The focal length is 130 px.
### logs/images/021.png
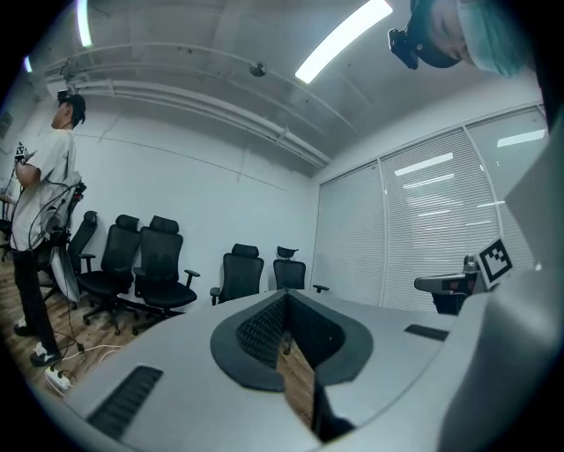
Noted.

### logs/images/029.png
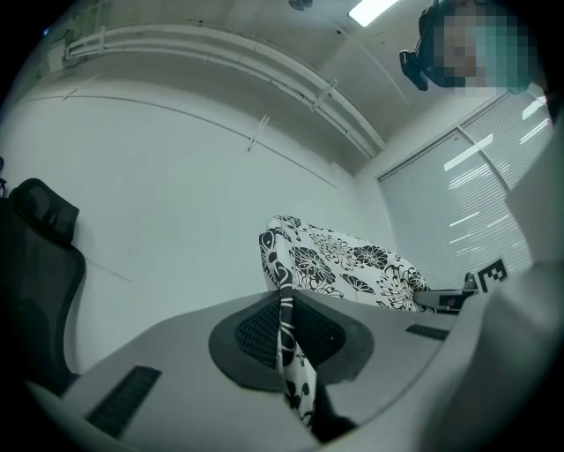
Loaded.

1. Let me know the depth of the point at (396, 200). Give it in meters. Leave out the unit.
0.74
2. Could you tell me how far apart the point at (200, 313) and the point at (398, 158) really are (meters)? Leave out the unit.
1.09
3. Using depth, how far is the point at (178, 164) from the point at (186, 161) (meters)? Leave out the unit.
0.03
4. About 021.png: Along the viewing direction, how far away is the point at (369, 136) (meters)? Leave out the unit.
1.52
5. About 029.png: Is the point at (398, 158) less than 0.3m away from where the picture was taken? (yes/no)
no
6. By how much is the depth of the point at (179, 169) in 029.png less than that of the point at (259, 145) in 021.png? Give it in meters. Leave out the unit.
1.71
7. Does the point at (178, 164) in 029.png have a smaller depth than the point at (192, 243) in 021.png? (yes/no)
yes
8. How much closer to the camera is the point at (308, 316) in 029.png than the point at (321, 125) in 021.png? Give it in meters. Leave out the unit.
2.03
